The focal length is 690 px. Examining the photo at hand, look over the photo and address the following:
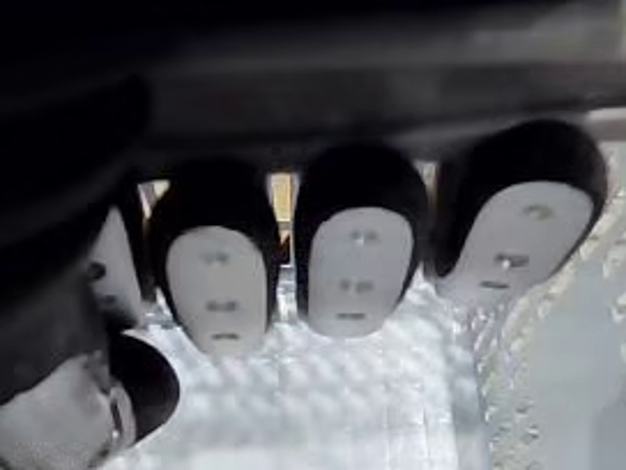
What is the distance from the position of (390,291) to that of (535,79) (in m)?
0.032

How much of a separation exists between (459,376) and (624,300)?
0.169 m

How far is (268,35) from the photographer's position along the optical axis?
6.9 centimetres

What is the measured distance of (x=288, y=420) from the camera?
353mm

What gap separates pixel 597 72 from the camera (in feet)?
0.237

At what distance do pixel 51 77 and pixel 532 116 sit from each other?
0.047 meters

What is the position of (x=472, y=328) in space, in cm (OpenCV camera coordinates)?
(8.1, 4.9, 36.5)

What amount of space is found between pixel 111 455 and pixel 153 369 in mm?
14

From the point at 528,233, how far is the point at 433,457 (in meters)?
0.275

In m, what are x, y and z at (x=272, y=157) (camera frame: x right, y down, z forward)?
(-0.005, -0.008, 0.080)

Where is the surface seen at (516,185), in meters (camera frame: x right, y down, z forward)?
(0.021, -0.005, 0.077)

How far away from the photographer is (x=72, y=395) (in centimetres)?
7.8

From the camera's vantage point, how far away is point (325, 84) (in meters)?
0.071

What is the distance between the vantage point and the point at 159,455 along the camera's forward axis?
1.110 feet

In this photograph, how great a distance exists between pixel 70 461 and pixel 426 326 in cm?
30.4

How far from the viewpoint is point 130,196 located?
0.256 ft

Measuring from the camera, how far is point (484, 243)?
8.7 cm

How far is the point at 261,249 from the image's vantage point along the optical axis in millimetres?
82
